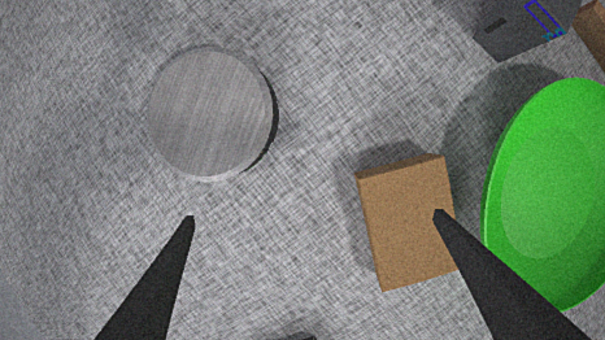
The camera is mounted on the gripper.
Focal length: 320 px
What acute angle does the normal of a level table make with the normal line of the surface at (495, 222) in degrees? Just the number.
32

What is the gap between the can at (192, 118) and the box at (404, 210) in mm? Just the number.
58

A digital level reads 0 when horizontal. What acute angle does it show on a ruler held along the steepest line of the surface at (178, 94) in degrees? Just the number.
0

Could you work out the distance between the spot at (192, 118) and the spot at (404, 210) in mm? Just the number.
139

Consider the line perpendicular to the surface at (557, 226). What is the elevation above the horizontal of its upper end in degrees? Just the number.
90

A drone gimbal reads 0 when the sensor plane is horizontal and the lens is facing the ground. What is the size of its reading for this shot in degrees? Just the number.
7

